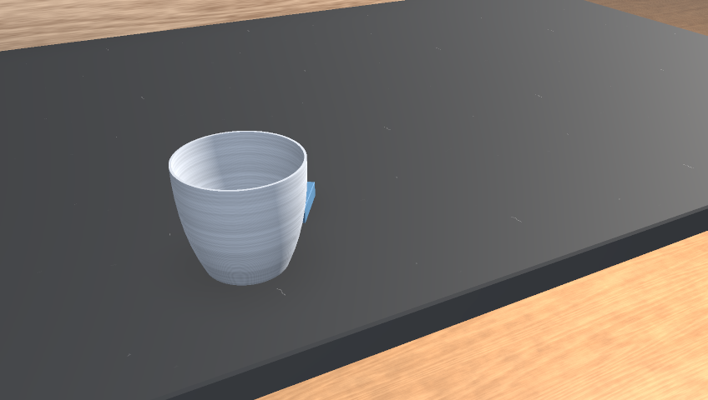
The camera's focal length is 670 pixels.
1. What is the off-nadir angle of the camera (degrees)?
about 60 degrees
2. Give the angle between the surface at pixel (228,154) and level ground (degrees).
about 87 degrees
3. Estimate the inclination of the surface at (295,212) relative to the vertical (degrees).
about 6 degrees
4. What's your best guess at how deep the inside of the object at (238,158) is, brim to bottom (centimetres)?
about 8.4 cm
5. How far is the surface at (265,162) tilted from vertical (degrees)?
about 5 degrees
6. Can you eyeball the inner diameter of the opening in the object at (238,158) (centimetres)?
about 9.2 cm
